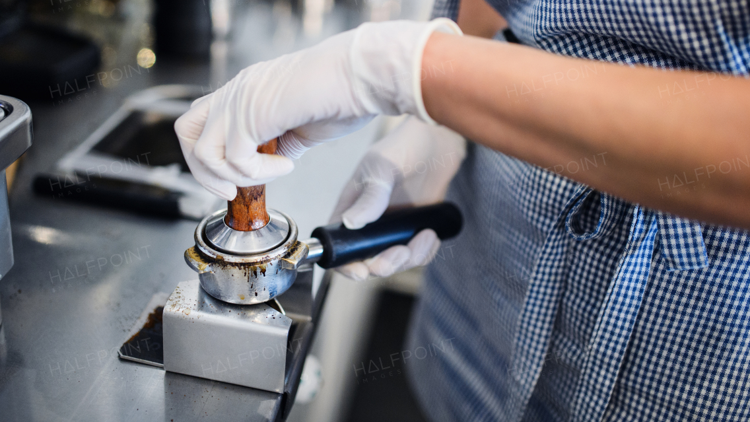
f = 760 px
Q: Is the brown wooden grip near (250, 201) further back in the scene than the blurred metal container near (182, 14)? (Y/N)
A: N.
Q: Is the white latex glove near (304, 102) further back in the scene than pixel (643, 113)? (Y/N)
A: Y.
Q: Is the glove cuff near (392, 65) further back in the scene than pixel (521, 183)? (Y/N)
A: N.
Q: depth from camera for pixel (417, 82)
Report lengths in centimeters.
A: Roughly 47.1 cm.
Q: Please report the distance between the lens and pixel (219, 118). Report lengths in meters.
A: Roughly 0.513 m.
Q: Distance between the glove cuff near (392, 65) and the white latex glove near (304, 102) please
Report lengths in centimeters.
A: Roughly 6.3 cm.
